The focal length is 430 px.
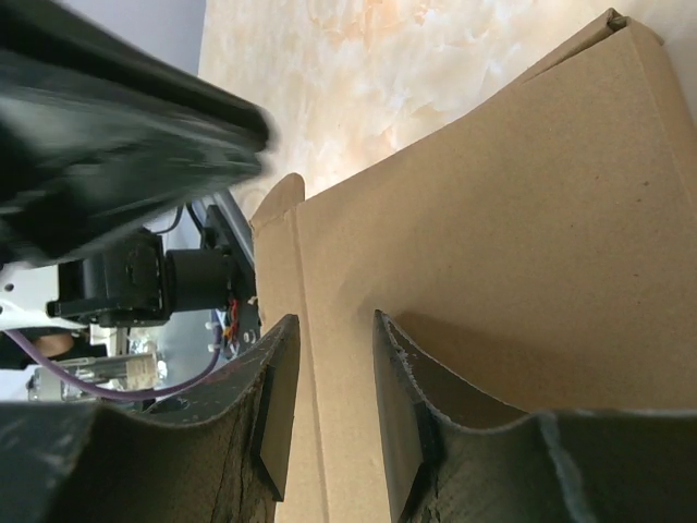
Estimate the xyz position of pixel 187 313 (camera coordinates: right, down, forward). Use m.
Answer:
(-0.241, 0.072, 0.640)

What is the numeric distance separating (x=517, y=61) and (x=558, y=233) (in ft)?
0.29

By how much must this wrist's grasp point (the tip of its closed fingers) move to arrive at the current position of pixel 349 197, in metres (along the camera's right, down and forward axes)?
(0.004, -0.047, 0.021)

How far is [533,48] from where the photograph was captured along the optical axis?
0.16 m

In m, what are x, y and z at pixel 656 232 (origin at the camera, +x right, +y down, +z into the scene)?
(0.074, -0.008, 0.102)

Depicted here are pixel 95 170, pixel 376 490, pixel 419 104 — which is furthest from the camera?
pixel 419 104

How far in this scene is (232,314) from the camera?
0.44 meters

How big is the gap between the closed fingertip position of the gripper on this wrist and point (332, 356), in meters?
0.03

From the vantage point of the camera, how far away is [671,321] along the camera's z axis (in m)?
0.10

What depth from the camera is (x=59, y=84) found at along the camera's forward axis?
0.359 feet

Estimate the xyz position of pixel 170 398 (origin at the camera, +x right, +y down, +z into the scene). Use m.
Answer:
(-0.033, 0.025, 0.079)

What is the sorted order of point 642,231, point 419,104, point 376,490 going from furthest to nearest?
point 419,104
point 376,490
point 642,231

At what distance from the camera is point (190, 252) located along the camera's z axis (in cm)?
41.7

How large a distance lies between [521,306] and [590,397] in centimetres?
2.9

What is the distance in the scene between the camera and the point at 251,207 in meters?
0.41

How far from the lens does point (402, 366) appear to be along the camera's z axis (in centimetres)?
9.7

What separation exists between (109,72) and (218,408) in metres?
0.11

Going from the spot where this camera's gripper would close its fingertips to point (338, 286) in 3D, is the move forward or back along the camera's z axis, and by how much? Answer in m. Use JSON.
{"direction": "forward", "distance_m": 0.023}

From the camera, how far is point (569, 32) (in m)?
0.15

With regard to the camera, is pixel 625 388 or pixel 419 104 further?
pixel 419 104

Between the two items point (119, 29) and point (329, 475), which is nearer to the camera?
point (329, 475)

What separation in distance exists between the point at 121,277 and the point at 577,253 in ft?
1.13

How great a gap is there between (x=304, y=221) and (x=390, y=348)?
9.0 cm

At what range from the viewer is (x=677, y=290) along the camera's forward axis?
9.9 centimetres

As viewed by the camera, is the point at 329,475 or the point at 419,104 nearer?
the point at 329,475

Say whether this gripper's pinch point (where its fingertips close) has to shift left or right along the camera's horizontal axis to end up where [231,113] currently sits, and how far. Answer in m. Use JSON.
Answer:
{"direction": "left", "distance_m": 0.033}
